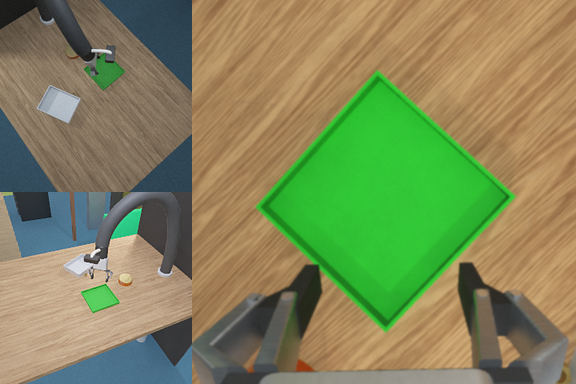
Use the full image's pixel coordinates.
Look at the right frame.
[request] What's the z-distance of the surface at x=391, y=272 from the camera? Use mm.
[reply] Approximately 253 millimetres.
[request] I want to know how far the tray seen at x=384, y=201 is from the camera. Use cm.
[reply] Approximately 25.2 centimetres.
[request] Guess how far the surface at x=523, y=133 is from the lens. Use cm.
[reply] Approximately 23.1 centimetres.
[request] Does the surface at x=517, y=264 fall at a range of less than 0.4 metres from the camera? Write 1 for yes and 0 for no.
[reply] 1
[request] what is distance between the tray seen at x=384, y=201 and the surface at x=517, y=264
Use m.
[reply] Approximately 0.130 metres.
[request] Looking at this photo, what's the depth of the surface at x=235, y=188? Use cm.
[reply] Approximately 27.8 centimetres.
